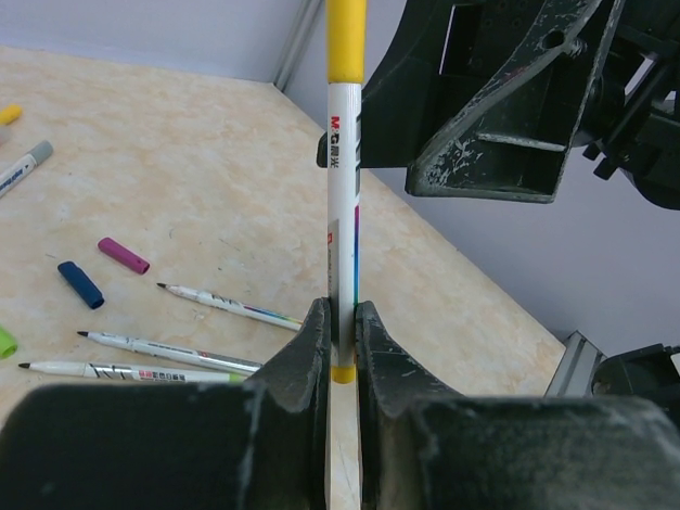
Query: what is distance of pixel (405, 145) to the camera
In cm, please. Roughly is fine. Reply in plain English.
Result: The camera is separated from pixel (405, 145) by 22 cm.
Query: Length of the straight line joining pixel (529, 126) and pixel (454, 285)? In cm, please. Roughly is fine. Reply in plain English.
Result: The estimated distance from pixel (454, 285) to pixel (529, 126) is 43 cm.
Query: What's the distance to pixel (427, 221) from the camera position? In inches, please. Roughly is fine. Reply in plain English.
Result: Along the camera's viewing axis, pixel (427, 221) is 30 in out.
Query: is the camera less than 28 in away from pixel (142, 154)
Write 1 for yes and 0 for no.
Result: 1
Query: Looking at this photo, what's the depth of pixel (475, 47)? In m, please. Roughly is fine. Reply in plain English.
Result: Pixel (475, 47) lies at roughly 0.21 m from the camera.
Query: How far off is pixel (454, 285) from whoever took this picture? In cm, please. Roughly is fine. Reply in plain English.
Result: The estimated depth of pixel (454, 285) from the camera is 59 cm.
